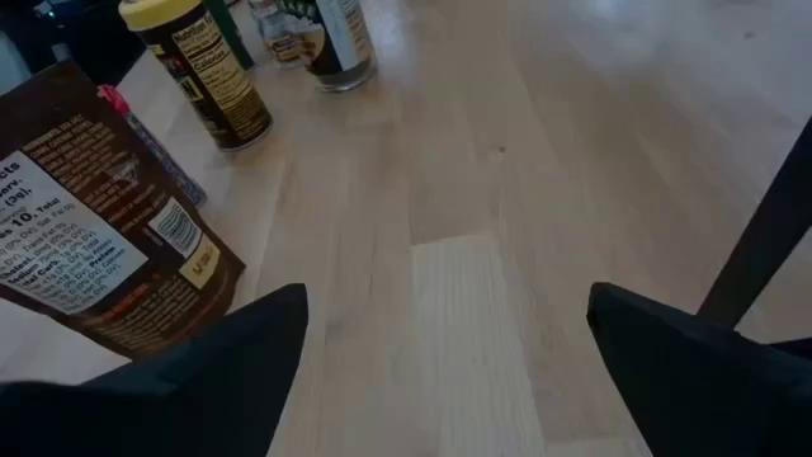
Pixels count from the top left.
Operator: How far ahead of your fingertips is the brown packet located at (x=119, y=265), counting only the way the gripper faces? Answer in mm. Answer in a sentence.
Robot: In the pointing direction, the distance still to close between the jaws and the brown packet located at (x=119, y=265) is 59 mm.
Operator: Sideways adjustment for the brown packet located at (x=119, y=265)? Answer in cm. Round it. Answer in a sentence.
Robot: The lateral move that lines the hand up with the brown packet located at (x=119, y=265) is 13 cm to the left.
